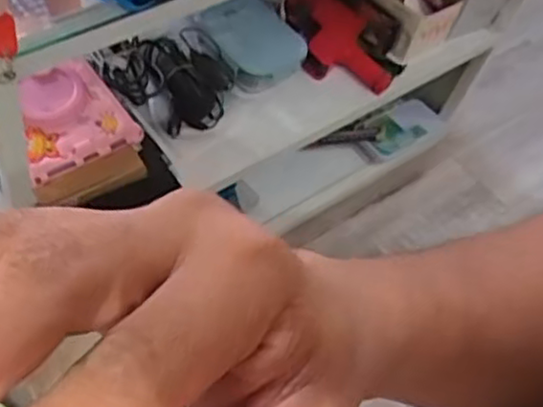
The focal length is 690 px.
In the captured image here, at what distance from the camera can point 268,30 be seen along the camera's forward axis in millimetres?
1075

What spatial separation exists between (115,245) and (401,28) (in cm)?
103.9

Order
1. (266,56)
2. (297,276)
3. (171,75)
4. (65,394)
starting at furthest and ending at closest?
(266,56) → (171,75) → (297,276) → (65,394)

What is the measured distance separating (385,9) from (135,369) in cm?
105.4

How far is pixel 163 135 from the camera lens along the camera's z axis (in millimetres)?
953

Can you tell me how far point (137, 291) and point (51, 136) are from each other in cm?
74.6

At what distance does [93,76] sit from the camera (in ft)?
2.95

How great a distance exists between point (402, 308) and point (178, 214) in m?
0.12

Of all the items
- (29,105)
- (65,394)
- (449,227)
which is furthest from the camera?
(449,227)

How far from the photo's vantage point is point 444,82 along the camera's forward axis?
4.207ft

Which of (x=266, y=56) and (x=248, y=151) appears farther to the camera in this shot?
(x=266, y=56)

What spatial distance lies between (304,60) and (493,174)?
23.10 inches

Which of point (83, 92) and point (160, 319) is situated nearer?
point (160, 319)

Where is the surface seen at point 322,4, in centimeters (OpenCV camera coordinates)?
(8.1, -32.3, 112.0)

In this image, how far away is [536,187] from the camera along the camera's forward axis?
1497mm

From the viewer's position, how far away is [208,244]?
0.16m

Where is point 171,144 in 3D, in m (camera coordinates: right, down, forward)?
(-0.140, -0.083, 0.952)

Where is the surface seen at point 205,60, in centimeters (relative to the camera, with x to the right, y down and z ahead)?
(-9.7, -21.0, 99.6)

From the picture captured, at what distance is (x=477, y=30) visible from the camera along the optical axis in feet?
4.01

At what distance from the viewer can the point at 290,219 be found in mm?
1281

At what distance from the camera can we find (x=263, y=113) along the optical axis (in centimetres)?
103.5

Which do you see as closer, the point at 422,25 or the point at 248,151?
the point at 248,151

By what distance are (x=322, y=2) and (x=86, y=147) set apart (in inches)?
19.27
